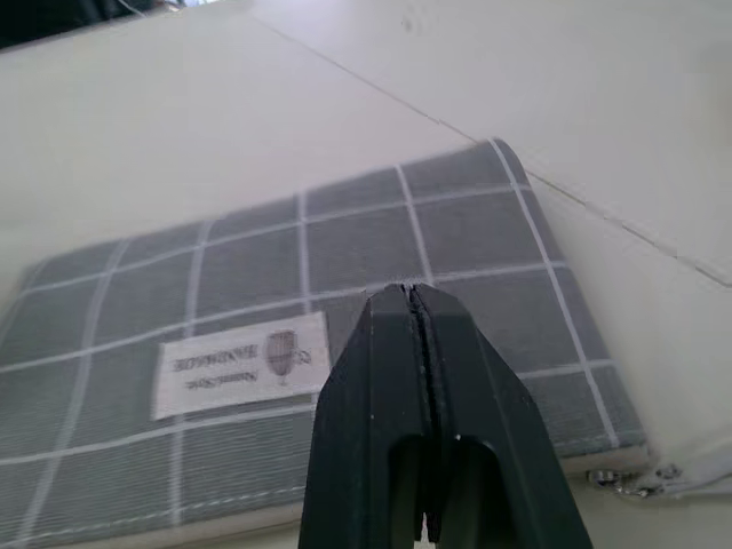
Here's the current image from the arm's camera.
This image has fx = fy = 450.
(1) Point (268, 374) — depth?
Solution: About 13.3 centimeters.
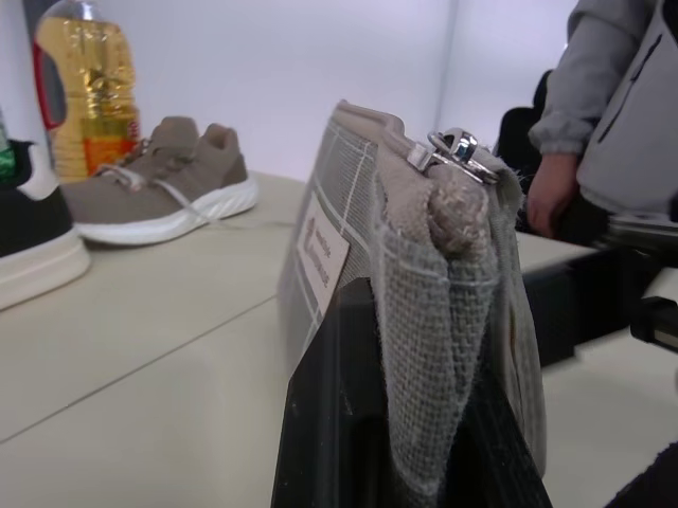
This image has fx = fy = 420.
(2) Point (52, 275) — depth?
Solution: About 32.2 centimeters.
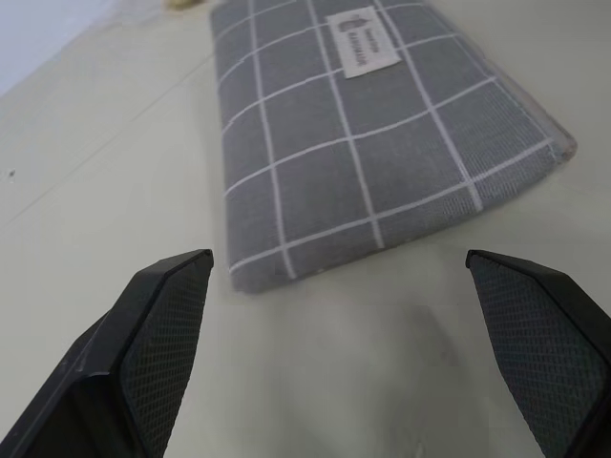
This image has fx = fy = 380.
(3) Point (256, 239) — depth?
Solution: About 14.8 centimeters.
